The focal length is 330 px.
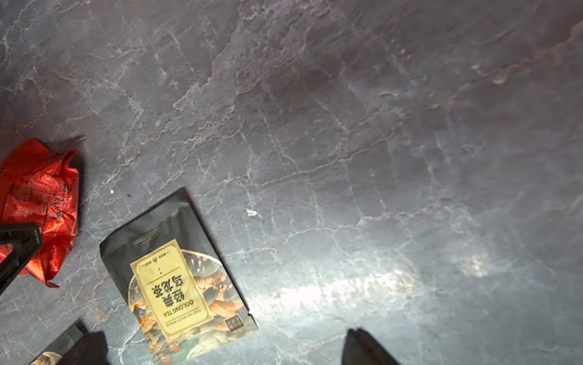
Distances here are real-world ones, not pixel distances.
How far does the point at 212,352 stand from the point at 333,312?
8.1 cm

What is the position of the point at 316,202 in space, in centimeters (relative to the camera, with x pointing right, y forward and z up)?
(1.1, 18.1, -1.0)

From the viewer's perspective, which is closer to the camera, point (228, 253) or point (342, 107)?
point (342, 107)

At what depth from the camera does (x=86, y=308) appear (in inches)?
8.42

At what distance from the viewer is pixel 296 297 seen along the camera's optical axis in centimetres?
19.2

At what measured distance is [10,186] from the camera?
16.4 centimetres

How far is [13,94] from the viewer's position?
19.4cm

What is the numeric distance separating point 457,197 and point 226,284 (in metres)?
0.126

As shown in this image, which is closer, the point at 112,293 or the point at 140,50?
the point at 140,50

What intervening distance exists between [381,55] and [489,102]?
0.162 feet

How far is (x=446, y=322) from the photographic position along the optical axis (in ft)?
0.602

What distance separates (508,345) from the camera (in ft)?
0.596

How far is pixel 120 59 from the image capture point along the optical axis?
18.1 cm

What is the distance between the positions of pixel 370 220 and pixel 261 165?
0.201ft

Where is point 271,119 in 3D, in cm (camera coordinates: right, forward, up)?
(-1.2, 17.7, 3.2)

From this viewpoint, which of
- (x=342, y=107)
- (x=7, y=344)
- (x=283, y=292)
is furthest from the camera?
(x=7, y=344)

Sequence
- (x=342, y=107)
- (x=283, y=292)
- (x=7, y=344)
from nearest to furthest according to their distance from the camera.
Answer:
1. (x=342, y=107)
2. (x=283, y=292)
3. (x=7, y=344)

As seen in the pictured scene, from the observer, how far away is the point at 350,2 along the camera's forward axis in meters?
0.163

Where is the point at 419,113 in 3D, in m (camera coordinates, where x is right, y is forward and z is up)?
(0.058, 0.168, 0.031)

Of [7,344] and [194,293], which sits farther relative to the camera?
[7,344]

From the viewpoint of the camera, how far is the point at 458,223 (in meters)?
0.175

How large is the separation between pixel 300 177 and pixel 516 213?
9.5 centimetres
